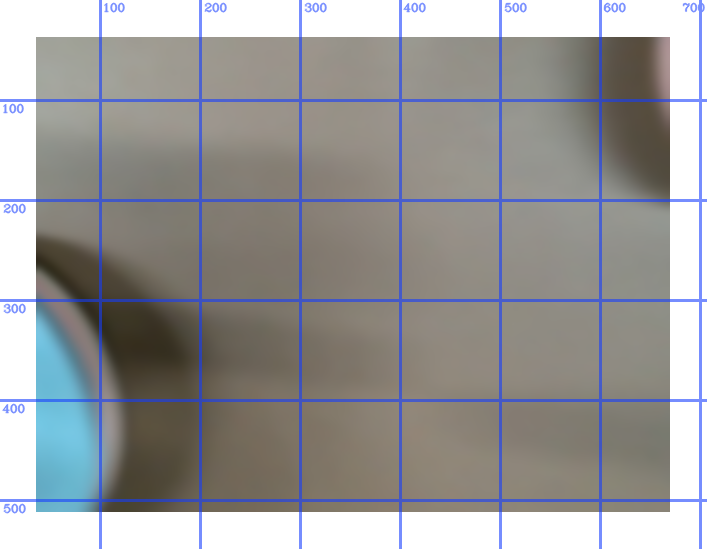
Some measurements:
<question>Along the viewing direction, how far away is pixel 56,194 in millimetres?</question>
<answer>324</answer>
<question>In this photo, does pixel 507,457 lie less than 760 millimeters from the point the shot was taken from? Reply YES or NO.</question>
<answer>YES</answer>
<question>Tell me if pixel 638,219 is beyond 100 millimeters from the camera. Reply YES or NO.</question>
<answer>YES</answer>
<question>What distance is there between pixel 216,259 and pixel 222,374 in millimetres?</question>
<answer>67</answer>
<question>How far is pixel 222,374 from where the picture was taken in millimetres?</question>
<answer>333</answer>
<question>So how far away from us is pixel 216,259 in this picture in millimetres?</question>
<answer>322</answer>
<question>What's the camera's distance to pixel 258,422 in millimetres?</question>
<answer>337</answer>
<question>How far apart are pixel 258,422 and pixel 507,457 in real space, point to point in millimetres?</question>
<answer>140</answer>
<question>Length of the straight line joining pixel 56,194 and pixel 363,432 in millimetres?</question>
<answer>218</answer>
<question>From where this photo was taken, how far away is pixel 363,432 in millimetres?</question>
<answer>332</answer>
